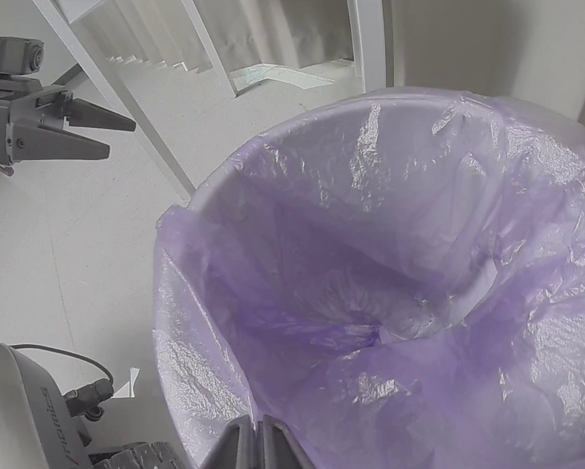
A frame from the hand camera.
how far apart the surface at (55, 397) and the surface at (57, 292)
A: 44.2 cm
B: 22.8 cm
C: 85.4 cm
A
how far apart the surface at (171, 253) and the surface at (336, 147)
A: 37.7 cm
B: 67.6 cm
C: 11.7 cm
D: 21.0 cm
C
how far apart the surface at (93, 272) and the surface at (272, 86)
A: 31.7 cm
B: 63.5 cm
B
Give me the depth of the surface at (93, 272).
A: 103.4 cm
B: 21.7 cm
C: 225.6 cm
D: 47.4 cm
D
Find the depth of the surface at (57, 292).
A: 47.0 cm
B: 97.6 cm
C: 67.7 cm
A
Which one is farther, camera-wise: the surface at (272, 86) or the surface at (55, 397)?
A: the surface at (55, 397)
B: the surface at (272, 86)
B
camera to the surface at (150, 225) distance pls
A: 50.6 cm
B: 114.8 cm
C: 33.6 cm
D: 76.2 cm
A
